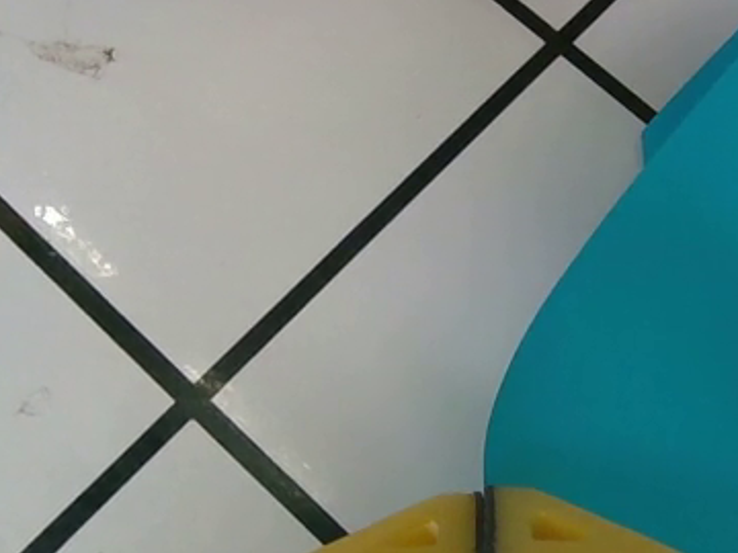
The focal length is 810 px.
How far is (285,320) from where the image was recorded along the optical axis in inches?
5.77

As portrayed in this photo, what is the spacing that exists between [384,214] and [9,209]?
0.067 metres

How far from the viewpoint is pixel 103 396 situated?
0.469 ft

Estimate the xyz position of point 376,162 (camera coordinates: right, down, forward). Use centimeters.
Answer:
(0.2, -2.2, 15.6)

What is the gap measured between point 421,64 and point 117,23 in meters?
0.060

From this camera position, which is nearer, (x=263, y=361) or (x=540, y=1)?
(x=263, y=361)

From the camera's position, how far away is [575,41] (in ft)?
0.537

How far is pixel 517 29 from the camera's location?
16.4 centimetres

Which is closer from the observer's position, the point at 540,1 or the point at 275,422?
the point at 275,422

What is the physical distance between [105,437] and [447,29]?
0.100 metres

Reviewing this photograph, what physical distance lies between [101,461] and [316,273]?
4.7cm

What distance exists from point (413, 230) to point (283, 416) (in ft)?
0.134

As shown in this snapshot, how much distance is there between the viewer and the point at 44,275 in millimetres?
149

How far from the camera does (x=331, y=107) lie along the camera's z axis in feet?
0.521

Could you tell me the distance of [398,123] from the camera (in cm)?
15.8

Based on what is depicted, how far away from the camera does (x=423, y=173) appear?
155 millimetres

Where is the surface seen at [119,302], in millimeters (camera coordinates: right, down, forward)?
(-43, 4, 148)

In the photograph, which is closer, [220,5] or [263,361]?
[263,361]

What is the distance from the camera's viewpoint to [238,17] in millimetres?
165

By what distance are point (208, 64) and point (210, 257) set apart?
1.57 inches

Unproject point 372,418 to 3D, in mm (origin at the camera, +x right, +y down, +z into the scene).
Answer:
(1, 24, 142)
